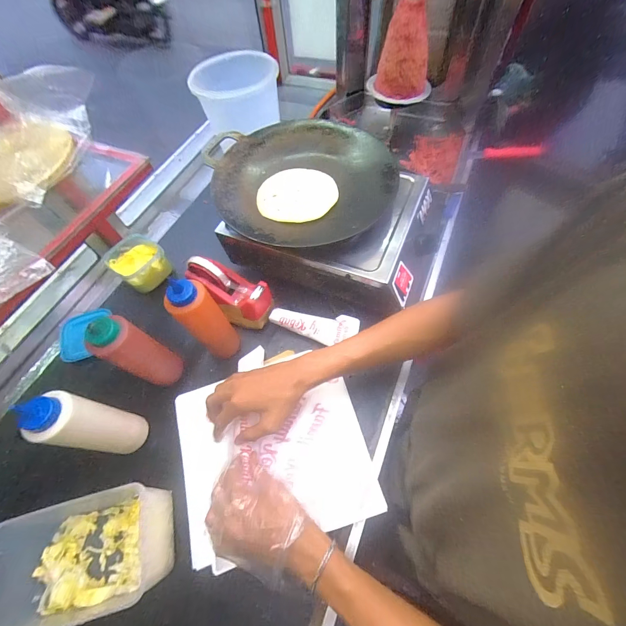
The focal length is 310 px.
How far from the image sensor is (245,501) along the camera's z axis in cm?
36.8

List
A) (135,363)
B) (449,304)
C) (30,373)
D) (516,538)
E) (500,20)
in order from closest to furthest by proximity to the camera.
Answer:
1. (516,538)
2. (449,304)
3. (135,363)
4. (30,373)
5. (500,20)

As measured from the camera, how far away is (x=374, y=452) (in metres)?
0.47

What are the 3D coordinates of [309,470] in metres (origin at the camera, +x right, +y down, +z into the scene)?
(-0.006, 0.239, 0.463)

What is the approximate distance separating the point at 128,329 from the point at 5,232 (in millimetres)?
166

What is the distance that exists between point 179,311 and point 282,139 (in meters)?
0.41

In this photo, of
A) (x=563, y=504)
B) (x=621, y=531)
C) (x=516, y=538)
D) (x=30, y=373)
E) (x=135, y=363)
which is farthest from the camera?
(x=30, y=373)

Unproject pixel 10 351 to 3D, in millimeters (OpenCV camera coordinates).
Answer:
(-602, 76, 613)

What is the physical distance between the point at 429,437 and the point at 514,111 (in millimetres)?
849

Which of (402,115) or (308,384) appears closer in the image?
(308,384)

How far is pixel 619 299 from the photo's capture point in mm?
194

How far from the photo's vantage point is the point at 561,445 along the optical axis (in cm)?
19.7

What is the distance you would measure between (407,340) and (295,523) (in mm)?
270

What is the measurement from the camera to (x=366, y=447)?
475 millimetres

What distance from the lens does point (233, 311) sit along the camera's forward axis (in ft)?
1.86

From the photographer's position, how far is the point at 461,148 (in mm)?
705

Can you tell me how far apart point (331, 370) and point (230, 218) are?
30.3 centimetres

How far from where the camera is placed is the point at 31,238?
0.56 m

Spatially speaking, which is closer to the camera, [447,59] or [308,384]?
[308,384]

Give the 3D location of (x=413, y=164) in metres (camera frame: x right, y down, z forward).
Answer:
(0.230, -0.338, 0.695)

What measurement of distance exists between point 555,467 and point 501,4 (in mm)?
904

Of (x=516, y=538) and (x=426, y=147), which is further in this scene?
(x=426, y=147)

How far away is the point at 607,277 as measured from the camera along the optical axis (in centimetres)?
20.3
